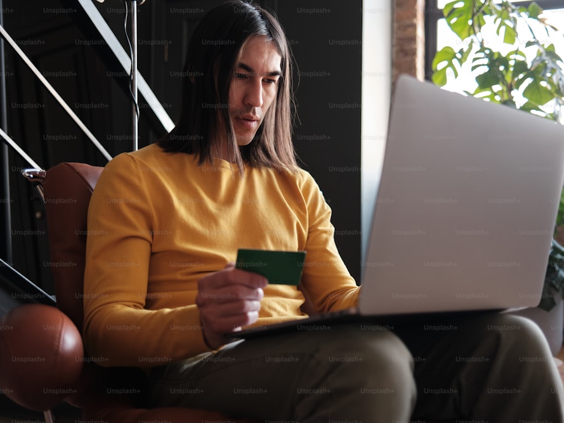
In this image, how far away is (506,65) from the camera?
264 cm

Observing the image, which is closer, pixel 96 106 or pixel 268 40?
pixel 268 40

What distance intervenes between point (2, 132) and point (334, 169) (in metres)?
1.45

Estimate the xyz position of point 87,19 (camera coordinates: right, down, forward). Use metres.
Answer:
(-0.60, -0.59, 1.81)

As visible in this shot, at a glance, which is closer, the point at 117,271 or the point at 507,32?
the point at 117,271

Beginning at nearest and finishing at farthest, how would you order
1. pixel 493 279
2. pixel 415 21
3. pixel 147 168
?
1. pixel 493 279
2. pixel 147 168
3. pixel 415 21

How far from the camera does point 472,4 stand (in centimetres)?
272

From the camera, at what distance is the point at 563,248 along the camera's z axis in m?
2.54

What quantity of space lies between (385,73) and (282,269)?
270 centimetres

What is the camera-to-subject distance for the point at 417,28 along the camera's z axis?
3.36 metres

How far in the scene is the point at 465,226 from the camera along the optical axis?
0.78 meters

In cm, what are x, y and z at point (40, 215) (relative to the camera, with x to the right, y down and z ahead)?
(-113, 2, 276)

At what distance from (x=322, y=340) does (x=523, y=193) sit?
35cm

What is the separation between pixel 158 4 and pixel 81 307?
242cm

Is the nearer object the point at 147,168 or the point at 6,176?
the point at 147,168

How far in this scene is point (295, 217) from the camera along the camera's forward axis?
1280mm

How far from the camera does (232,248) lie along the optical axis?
3.75 ft

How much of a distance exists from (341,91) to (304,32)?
1.12 feet

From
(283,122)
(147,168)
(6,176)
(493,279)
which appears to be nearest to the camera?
(493,279)

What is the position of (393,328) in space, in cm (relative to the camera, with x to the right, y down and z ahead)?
(18, 19, 95)

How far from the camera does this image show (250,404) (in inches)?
33.1

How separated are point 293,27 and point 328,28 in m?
0.17

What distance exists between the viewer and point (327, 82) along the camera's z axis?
109 inches
